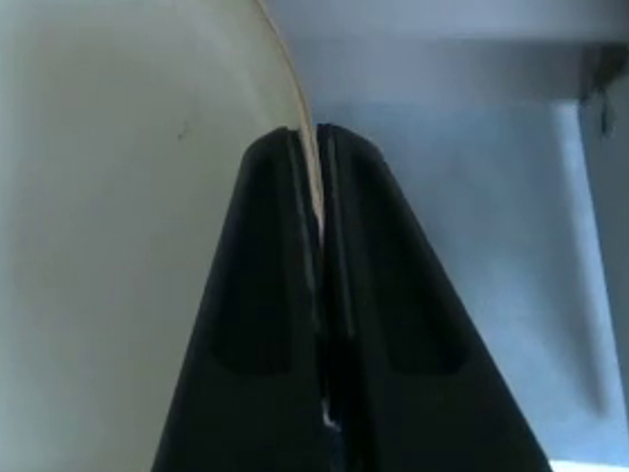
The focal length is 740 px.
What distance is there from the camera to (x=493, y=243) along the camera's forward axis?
0.88 m

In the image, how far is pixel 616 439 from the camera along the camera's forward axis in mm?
868

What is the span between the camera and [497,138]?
2.706 ft

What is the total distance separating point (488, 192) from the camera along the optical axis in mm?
856

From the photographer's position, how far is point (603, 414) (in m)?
0.88

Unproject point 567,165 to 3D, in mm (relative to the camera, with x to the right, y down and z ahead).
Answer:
(275, -79, 827)

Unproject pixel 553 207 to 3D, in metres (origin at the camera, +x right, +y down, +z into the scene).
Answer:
(0.263, -0.033, 0.839)

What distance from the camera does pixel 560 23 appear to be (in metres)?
0.50

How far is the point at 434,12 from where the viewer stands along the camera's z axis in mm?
509

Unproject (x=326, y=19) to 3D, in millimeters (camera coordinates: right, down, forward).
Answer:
(9, -156, 521)

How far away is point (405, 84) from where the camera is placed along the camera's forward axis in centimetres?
80.1

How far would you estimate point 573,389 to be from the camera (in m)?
0.88
